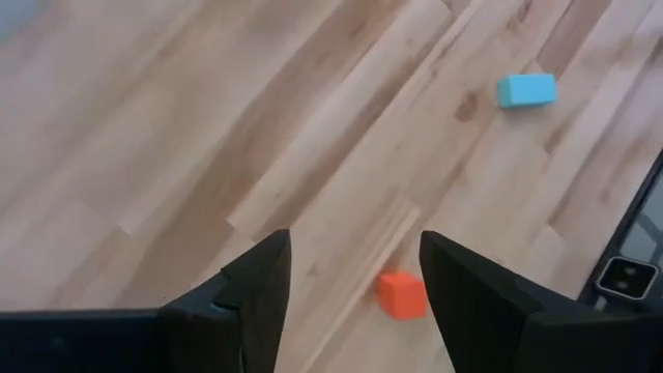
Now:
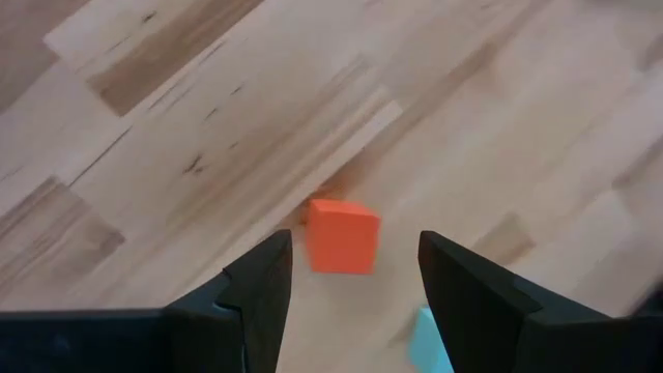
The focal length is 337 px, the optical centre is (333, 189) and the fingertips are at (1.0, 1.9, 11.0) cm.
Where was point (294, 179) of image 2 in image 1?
[368, 265]
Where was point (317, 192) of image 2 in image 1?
[382, 270]
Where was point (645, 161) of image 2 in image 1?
[562, 205]
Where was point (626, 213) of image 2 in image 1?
[559, 238]
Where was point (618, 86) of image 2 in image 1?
[536, 165]
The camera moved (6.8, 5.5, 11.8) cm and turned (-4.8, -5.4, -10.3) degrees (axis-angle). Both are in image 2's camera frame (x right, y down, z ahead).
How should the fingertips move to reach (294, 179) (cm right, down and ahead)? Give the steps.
Match in image 1: (368, 265)
Lens distortion: small
With the camera's turn undone = (368, 265) rotated by (4.8, 5.4, 10.3) degrees = (388, 245)
Shift in x = 388 - 294 = 94 px
Pixels from centre = 388 - 333 = 55 px
Depth = (focal length * move right - pixels from centre * move ahead) / shift = (337 * 6.8 - 55 * 11.8) / 94 = (2291.6 - 649) / 94 = 1642.6 / 94 = 17.5 cm
Right of the camera = (x - centre x) * depth / focal length = (294 - 333) * 17.5 / 337 = -2.0 cm
Down from the camera = (y - centre y) * depth / focal length = (179 - 189) * 17.5 / 337 = -0.5 cm
Offset = (right, down, depth) - fingertips = (-2.0, -0.5, 17.5) - (1.0, 1.9, 11.0) = (-3.0, -2.4, 6.5) cm
Between the fingers? no
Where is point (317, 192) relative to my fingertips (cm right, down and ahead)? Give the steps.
Match in image 1: (382, 270)
Lens distortion: small
With the camera's turn undone = (382, 270) rotated by (4.8, 5.4, 10.3) degrees = (401, 252)
Shift in x = 401 - 317 = 84 px
Pixels from centre = 401 - 333 = 68 px
Depth = (focal length * move right - pixels from centre * move ahead) / shift = (337 * 6.8 - 68 * 11.8) / 84 = (2291.6 - 802.4) / 84 = 1489.2 / 84 = 17.7 cm
Right of the camera = (x - centre x) * depth / focal length = (317 - 333) * 17.7 / 337 = -0.8 cm
Down from the camera = (y - centre y) * depth / focal length = (192 - 189) * 17.7 / 337 = 0.2 cm
Offset = (right, down, depth) - fingertips = (-0.8, 0.2, 17.7) - (1.0, 1.9, 11.0) = (-1.8, -1.7, 6.7) cm
Between the fingers? no
